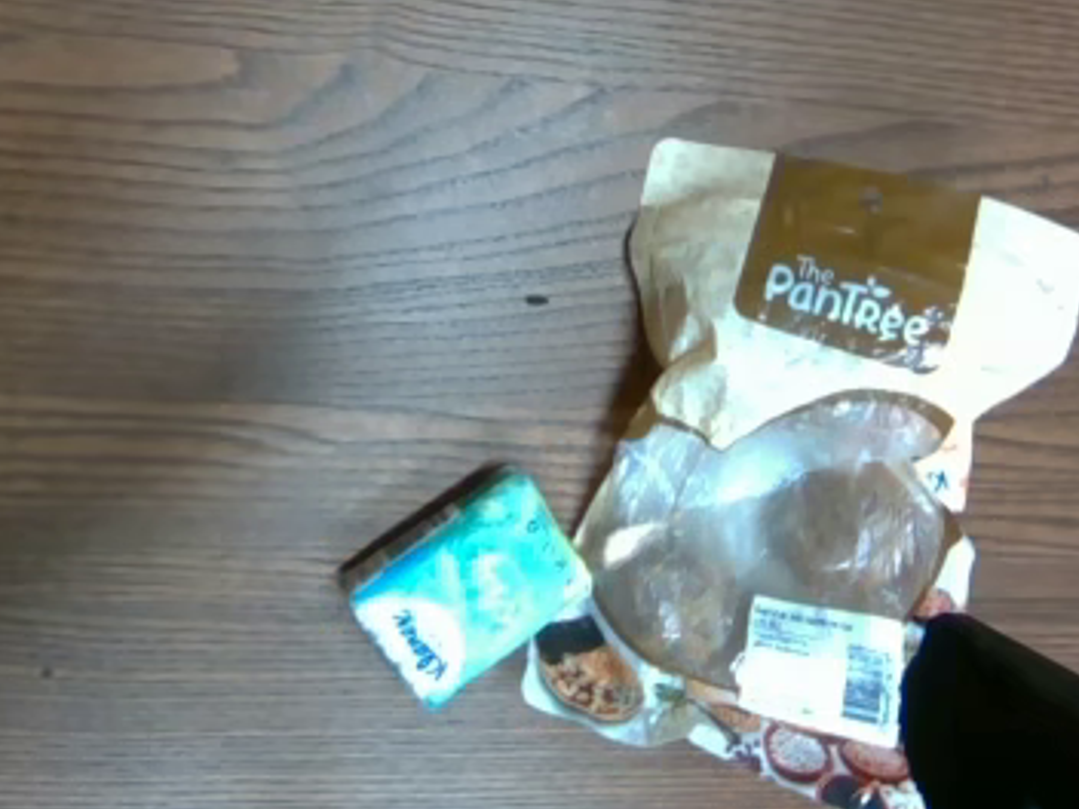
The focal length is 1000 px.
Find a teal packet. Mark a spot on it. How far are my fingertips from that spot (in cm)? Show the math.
Where the fingertips would meet: at (413, 659), depth ≈ 9.5 cm
Teal packet: at (473, 574), depth ≈ 34.2 cm
Forward = object depth - fingertip depth = 34.2 - 9.5 = 24.7 cm
Right of the fingertips ≈ 1.8 cm
Down from the fingertips ≈ 5.8 cm
Straight-line distance = √(forward² + right² + down²) = √(24.7² + 1.8² + 5.8²) = 25.4 cm
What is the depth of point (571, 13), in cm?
36.6
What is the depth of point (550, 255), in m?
0.370
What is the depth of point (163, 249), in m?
0.345
